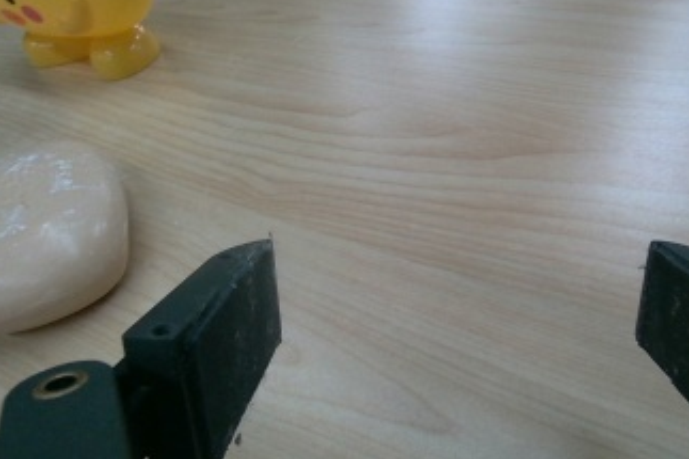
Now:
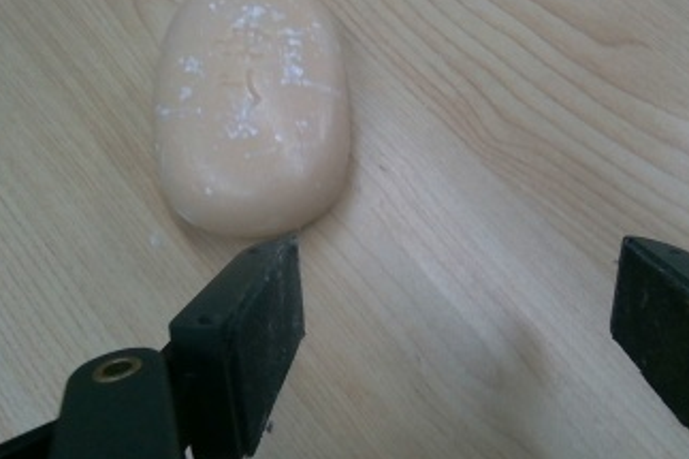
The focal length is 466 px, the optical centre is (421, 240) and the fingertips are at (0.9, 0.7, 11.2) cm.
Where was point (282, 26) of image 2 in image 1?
[54, 160]
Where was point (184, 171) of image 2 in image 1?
out of view
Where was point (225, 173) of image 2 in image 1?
out of view
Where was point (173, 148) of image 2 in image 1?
out of view
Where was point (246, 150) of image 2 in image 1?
[14, 241]
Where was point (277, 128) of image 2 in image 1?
[44, 219]
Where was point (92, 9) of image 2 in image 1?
out of view
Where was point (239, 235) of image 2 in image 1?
[15, 329]
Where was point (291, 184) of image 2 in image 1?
[61, 256]
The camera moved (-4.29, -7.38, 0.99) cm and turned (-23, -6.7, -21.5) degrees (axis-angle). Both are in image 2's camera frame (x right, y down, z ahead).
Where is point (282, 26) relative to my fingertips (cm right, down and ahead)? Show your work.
In image 1: (54, 160)
Lens distortion: small
Without the rotation = (54, 160) rotated by (23, 6.7, 21.5) degrees = (162, -188)
Shift in y = -188 - 26 = -214 px
Pixels from centre = -188 - 240 = -428 px
Depth = (focal length × move down - pixels from centre × move ahead) / shift = (466 × (-7.38) - (-428) × 0.99) / (-214) = (-3439.08 - (-423.72)) / (-214) = -3015.36 / (-214) = 14.1 cm
Right of the camera = (x - centre x) × depth / focal length = (282 - 421) × 14.1 / 466 = -4.2 cm
Down from the camera = (y - centre y) × depth / focal length = (26 - 240) × 14.1 / 466 = -6.5 cm
From the fingertips = (right, down, depth) - fingertips = (-4.2, -6.5, 14.1) - (0.9, 0.7, 11.2) = (-5.1, -7.2, 2.9) cm
Is that point where the fingertips would close? no
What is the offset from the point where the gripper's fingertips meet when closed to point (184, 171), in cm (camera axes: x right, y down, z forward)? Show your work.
In image 1: out of view, so can't triangulate
Estimated depth ≈ 12.5 cm
Right of the camera = (x - centre x) × depth / focal length = (184 - 421) × 12.5 / 466 = -6.4 cm
Down from the camera = (y - centre y) × depth / focal length = (171 - 240) × 12.5 / 466 = -1.9 cm
From the fingertips = (right, down, depth) - fingertips = (-6.4, -1.9, 12.5) - (0.9, 0.7, 11.2) = (-7.3, -2.6, 1.3) cm
Is that point where the fingertips would close? no
